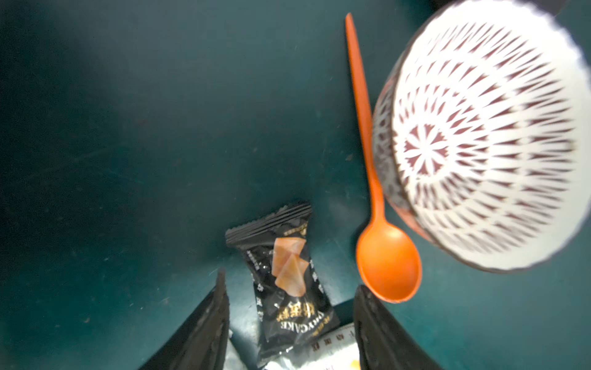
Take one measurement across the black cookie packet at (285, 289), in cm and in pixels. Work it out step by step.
Physical size ≈ 7.6 cm
Edge pixels: (266, 216), (300, 344)
Size in pixels = sqrt((300 - 266)^2 + (344 - 216)^2) = 132 px
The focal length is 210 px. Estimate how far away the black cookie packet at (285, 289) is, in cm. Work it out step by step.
Depth = focal length * physical size / size in pixels = 210 * 7.6 / 132 = 12.1 cm
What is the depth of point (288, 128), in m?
0.13
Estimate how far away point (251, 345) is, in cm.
12.7
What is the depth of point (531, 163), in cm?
11.5
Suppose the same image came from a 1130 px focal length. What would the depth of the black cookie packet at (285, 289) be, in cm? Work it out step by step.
Depth = focal length * physical size / size in pixels = 1130 * 7.6 / 132 = 65.1 cm
